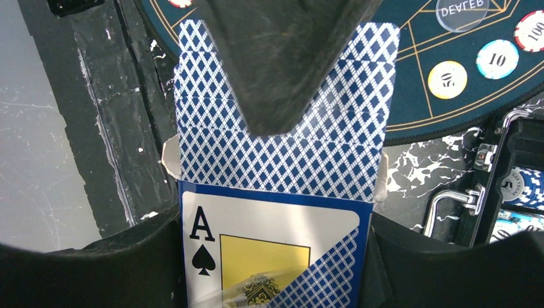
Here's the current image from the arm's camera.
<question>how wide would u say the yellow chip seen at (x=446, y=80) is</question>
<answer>about 40 mm</answer>
